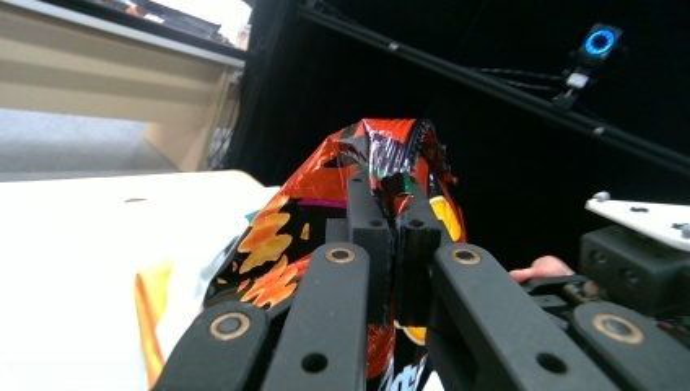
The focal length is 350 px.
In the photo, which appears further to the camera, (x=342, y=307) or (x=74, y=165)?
(x=74, y=165)

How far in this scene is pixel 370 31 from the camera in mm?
1250

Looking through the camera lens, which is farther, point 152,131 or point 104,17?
point 152,131

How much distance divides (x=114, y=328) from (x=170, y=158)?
79.18 inches

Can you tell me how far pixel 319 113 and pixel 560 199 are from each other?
0.93 m

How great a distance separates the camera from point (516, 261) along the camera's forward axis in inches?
45.94

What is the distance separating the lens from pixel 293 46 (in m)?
1.45

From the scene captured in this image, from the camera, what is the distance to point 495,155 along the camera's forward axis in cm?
115.0

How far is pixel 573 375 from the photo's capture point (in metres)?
0.05

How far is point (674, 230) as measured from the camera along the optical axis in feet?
0.54

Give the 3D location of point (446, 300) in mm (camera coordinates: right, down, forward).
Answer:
(21, 21, 70)

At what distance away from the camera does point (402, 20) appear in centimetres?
123.3

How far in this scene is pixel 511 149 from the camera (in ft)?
3.69

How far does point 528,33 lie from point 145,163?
6.273 ft

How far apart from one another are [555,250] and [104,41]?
1.75 metres

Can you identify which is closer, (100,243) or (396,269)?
(396,269)

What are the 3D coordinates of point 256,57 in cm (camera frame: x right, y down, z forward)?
(-35.8, -56.4, 145.1)

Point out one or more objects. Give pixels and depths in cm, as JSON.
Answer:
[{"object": "foil", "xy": [383, 153], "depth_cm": 13.1}]
